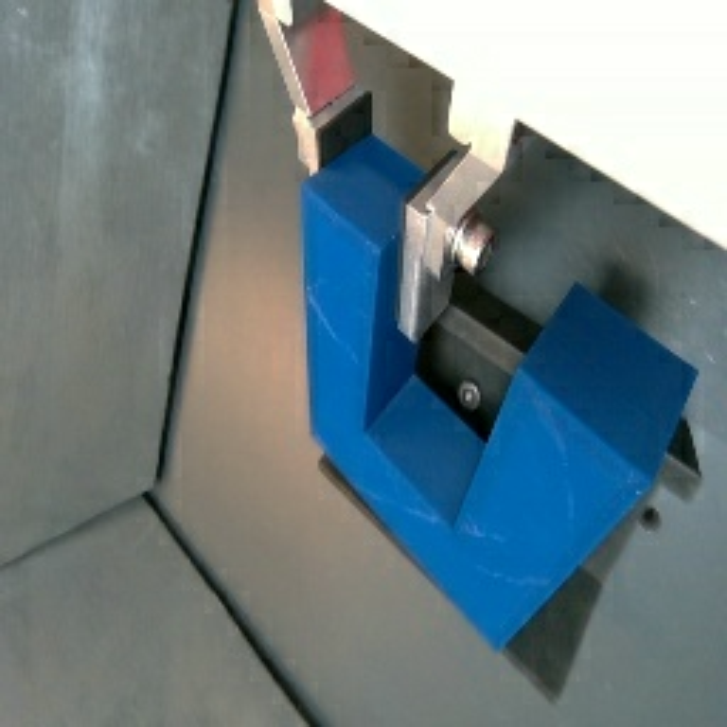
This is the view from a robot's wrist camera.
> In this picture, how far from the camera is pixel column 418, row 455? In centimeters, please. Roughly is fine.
Around 16 cm.
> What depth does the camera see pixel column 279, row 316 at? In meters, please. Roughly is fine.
Around 0.26 m.
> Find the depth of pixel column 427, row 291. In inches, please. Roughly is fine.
Around 5 in.
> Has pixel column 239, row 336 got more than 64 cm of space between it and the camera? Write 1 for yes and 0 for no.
0
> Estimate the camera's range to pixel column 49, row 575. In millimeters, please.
Around 347 mm.
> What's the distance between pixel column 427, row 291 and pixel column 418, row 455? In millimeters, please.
Around 54 mm.
